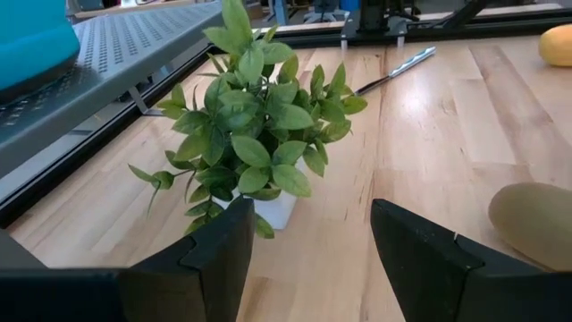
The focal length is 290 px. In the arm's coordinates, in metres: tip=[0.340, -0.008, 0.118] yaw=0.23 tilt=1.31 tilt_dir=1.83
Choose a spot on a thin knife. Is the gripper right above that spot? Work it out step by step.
Thin knife: pixel (393, 72)
Going straight down, the gripper lands: below the image
Error right in the image ≈ 0.147 m
Error up in the image ≈ 0.377 m
Image right, in the arm's axes = (cos(yaw), sin(yaw)) = (cos(0.23), sin(0.23)) = (0.974, 0.228)
Image up, in the arm's axes = (-sin(yaw), cos(yaw)) = (-0.228, 0.974)
Move = error right * image right + error up * image up = 0.147 * (0.974, 0.228) + 0.377 * (-0.228, 0.974) = (0.057, 0.401) m
Target = tip + move = (0.340, -0.008) + (0.057, 0.401) = (0.397, 0.393) m
Length of the move = sqrt(0.057^2 + 0.401^2) = 0.405 m
Lined up (within 0.02 m)? 0.405 >= 0.02, so no
